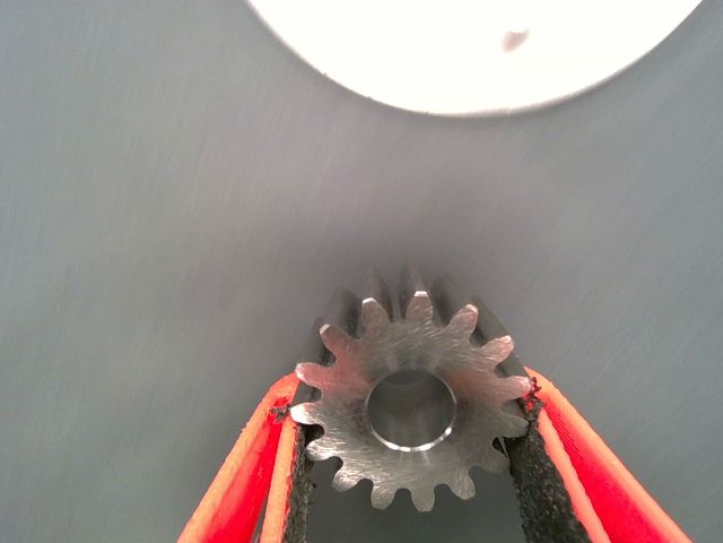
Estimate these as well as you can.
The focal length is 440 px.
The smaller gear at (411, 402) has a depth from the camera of 82 mm.
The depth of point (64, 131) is 121 mm.
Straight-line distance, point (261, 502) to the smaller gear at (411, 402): 31 mm.
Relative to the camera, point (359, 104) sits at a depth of 119 mm.
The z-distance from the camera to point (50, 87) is 120 mm.
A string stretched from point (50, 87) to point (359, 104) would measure 87 mm.
